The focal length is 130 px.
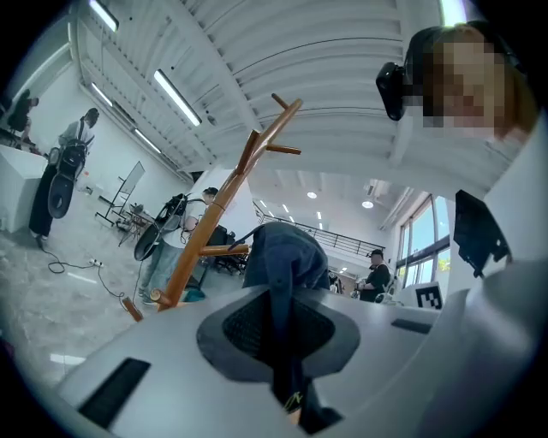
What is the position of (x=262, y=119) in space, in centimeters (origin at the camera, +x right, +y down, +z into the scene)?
(-16.3, -156.9, 170.5)

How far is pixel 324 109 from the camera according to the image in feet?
4.03

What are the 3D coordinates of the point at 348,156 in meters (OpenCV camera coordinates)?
(1.082, -0.931, 1.607)

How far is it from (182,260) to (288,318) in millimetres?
204

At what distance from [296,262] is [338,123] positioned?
1938 mm

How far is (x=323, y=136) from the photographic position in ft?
5.22

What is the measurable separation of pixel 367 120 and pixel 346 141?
421mm

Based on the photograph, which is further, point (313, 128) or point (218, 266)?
point (218, 266)

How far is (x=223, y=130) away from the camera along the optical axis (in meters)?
2.20

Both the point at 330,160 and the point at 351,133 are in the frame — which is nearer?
the point at 351,133

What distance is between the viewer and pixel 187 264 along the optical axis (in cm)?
19.6

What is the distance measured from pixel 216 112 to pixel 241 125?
21.71 inches

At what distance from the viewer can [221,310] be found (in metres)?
0.06

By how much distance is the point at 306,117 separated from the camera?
143.9 centimetres

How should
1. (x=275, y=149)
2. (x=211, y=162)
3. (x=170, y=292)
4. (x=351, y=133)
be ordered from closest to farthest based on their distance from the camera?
1. (x=170, y=292)
2. (x=275, y=149)
3. (x=351, y=133)
4. (x=211, y=162)

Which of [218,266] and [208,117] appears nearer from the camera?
[208,117]

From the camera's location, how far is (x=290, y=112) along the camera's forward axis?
343mm

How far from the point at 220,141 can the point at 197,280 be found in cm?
289.8

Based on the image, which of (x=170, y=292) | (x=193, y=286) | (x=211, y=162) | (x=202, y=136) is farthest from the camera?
(x=211, y=162)

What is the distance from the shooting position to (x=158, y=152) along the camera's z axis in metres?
3.44

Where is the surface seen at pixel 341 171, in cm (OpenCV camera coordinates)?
(96.8, -69.7, 165.5)

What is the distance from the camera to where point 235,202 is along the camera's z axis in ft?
10.73

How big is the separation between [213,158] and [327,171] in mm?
3035
